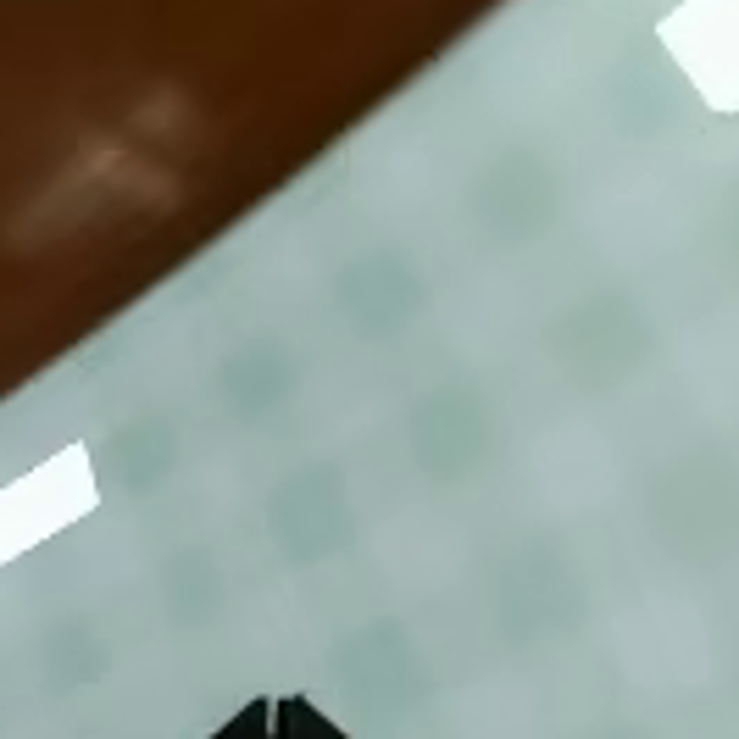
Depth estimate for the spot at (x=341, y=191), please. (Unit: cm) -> 63.4 cm.
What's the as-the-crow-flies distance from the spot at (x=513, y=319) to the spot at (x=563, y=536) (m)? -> 0.100 m.
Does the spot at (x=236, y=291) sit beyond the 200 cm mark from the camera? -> No.
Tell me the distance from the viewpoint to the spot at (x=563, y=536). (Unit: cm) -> 52.6 cm.
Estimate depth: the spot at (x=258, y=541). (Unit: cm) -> 59.3 cm.
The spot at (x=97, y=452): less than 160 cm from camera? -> Yes.
